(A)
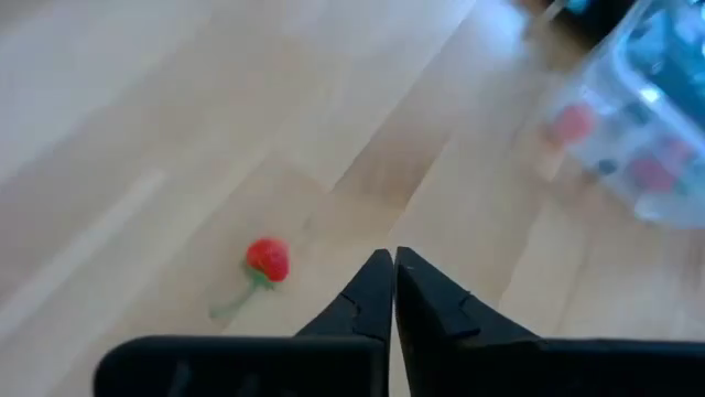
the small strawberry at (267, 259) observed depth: 21.0 cm
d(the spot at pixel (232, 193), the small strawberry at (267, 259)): 4.6 cm
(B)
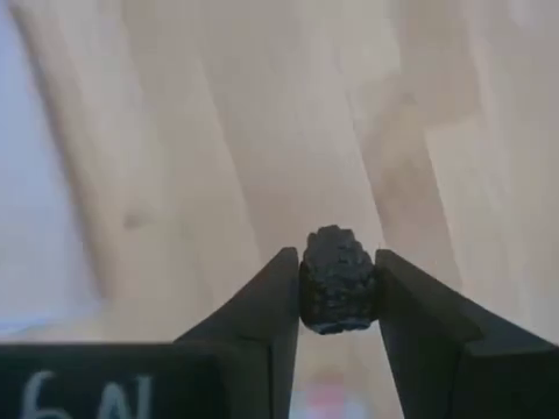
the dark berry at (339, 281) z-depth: 9.5 cm
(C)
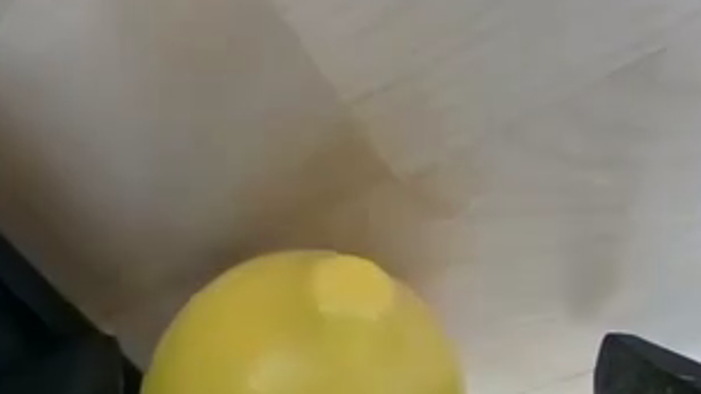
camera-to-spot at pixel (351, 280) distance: 9.1 cm
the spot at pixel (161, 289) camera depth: 12.1 cm
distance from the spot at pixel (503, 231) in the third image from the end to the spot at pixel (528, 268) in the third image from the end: 3.2 cm
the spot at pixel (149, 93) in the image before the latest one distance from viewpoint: 28.0 cm
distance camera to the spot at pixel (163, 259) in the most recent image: 11.7 cm
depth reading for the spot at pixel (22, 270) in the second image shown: 29.4 cm
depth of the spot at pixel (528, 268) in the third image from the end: 26.3 cm
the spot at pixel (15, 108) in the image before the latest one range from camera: 28.5 cm
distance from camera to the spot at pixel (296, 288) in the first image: 21.2 cm
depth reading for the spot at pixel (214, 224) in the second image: 28.5 cm
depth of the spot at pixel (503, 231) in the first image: 26.7 cm
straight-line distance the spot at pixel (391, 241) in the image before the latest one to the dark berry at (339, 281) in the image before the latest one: 19.1 cm
